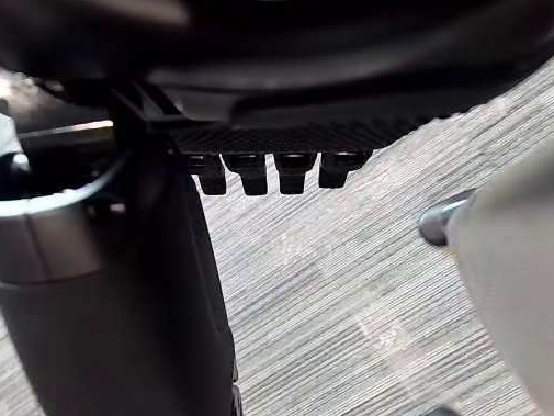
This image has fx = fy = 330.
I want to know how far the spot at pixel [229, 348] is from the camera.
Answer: Roughly 80 millimetres
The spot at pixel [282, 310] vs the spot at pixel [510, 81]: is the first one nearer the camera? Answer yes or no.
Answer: No
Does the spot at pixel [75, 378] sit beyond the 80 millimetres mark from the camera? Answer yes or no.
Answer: No
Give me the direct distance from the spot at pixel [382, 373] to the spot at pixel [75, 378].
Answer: Roughly 561 millimetres
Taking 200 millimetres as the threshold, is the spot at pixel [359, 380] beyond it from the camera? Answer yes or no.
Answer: Yes
